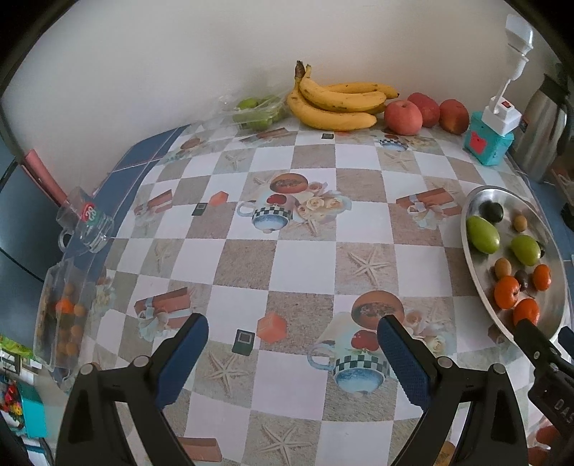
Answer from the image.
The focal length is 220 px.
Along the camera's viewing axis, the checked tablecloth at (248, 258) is 25 centimetres out.
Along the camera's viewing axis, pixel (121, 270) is 27 centimetres out.
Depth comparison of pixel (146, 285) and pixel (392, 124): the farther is pixel (392, 124).
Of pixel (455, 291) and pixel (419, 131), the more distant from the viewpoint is pixel (419, 131).
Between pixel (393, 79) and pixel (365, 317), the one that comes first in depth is pixel (365, 317).
